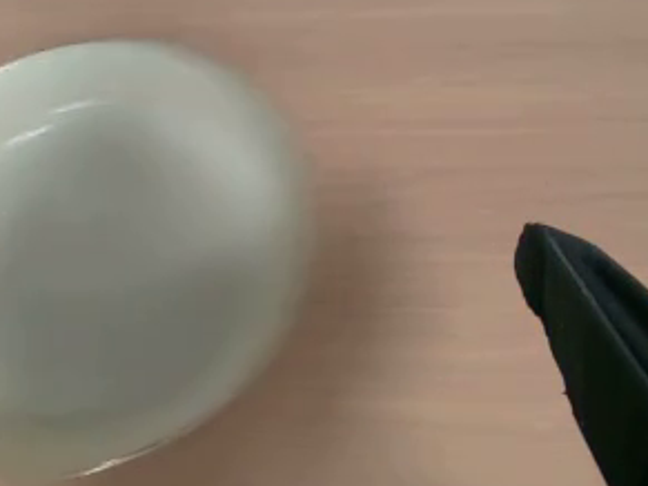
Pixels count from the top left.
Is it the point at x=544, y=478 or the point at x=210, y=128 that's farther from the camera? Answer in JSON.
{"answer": "point at x=210, y=128"}
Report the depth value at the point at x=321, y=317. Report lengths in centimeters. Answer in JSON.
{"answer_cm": 21.2}
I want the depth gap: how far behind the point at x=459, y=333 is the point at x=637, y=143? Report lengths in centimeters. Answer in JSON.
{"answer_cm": 3.2}
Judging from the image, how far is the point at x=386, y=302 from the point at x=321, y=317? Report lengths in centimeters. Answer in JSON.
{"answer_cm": 1.9}
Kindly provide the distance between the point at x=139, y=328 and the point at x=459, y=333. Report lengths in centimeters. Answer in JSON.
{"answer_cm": 9.1}
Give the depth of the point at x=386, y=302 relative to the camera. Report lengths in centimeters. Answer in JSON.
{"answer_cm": 21.5}
